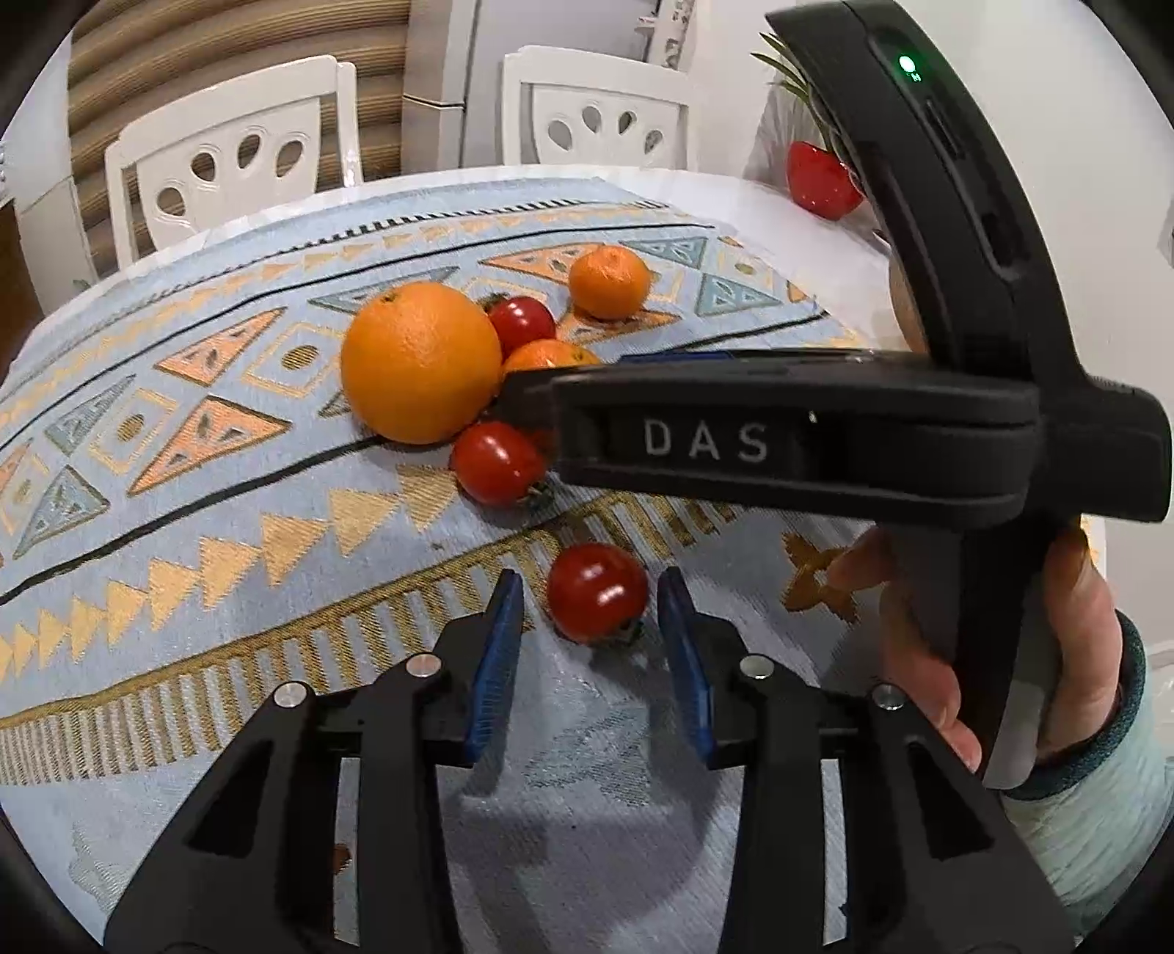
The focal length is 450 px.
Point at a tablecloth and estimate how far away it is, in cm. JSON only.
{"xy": [220, 514], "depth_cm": 12.5}
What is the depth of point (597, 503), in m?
0.158
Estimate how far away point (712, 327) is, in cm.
24.3
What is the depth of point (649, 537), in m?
0.153
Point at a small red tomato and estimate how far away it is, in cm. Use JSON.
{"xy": [597, 591], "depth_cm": 11.7}
